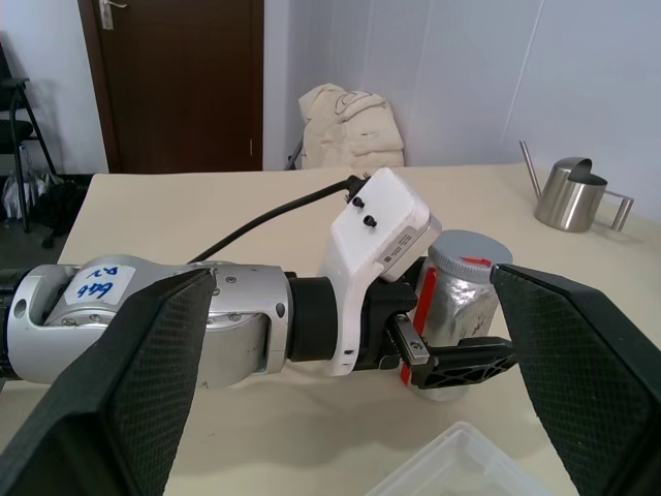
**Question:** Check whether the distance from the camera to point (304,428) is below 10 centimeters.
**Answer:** nope

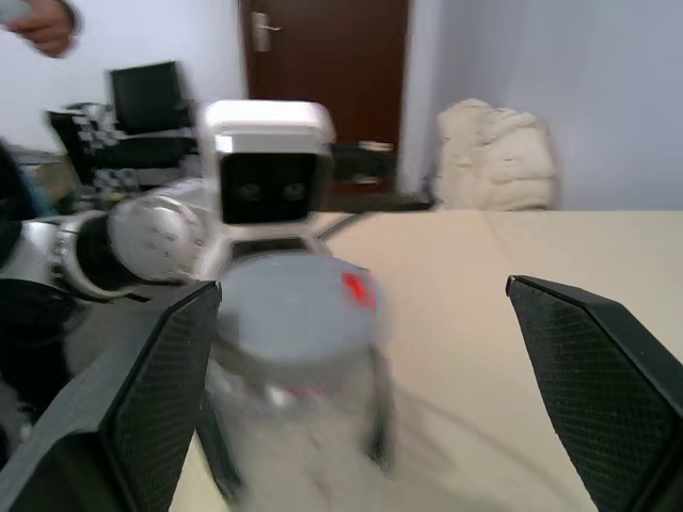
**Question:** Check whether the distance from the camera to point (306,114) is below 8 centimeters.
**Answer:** nope

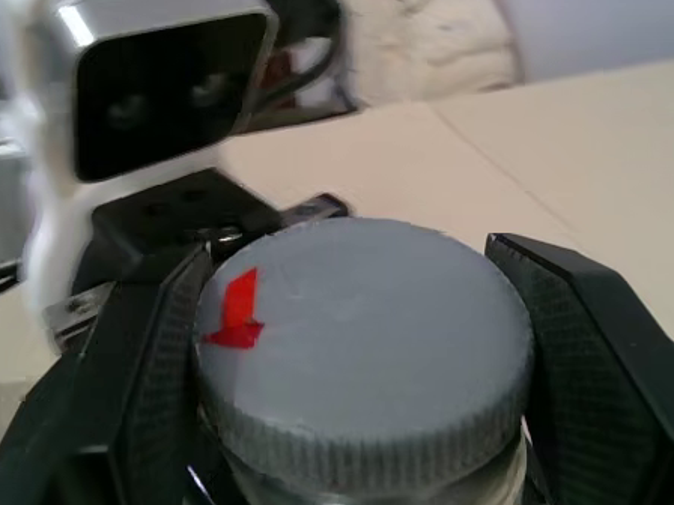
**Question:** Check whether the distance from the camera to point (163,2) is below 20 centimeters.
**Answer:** yep

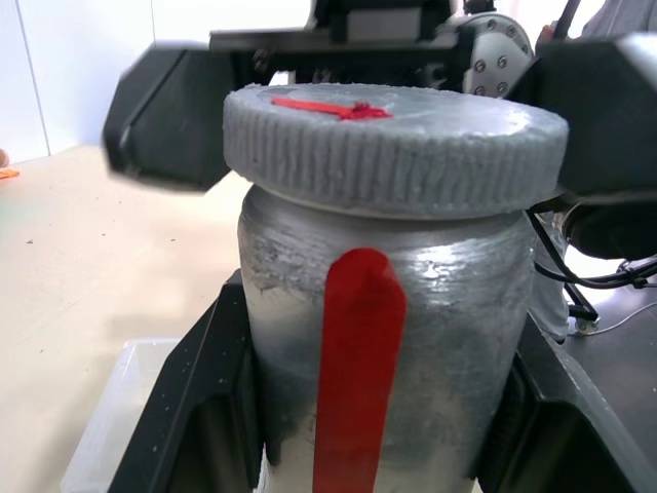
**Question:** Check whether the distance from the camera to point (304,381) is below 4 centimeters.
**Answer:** nope

